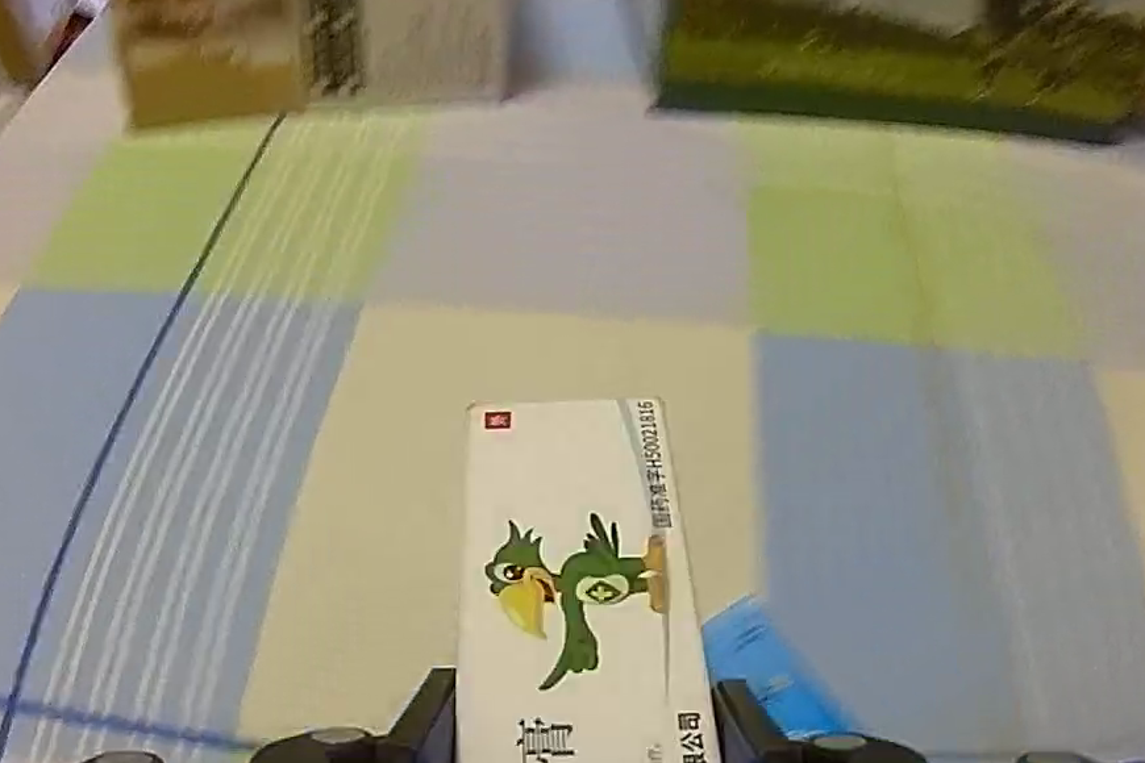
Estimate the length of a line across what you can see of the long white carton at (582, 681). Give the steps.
Real span ≈ 3.4 cm
Endpoints: (458, 683), (706, 680)
Apparent span = sqrt((706 - 458)^2 + (683 - 680)^2) = 248 px
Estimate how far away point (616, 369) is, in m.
0.35
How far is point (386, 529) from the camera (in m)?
0.30
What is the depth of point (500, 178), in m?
0.41
